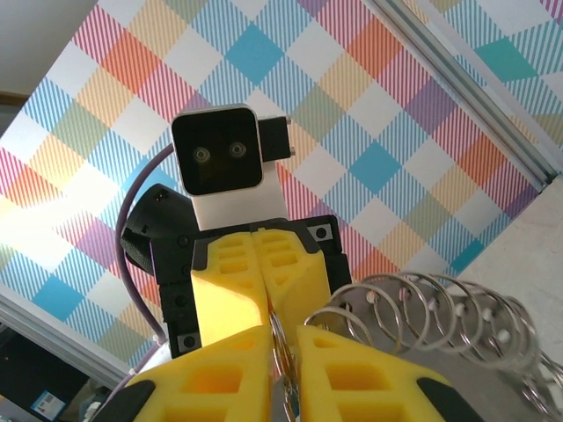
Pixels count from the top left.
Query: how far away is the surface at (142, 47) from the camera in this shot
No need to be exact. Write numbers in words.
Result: Sixty-eight centimetres
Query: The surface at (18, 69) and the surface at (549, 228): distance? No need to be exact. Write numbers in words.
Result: Two hundred seventy-two centimetres
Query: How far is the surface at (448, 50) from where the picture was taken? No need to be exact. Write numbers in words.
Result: Sixty-eight centimetres
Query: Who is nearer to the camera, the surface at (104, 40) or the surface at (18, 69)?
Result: The surface at (104, 40)
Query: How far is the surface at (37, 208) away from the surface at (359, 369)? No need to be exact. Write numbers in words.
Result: Eighty-five centimetres
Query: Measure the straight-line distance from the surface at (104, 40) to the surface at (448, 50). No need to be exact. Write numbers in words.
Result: Sixty-eight centimetres
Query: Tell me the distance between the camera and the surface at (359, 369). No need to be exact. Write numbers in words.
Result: Seven centimetres
